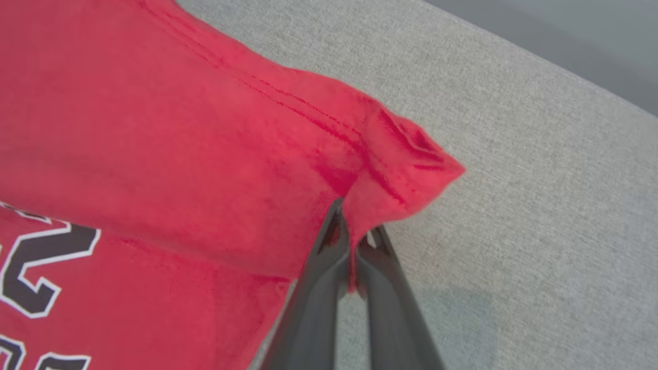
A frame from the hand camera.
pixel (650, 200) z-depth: 177 mm
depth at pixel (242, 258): 164 mm
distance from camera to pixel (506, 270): 170 mm
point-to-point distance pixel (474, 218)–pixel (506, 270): 34 mm
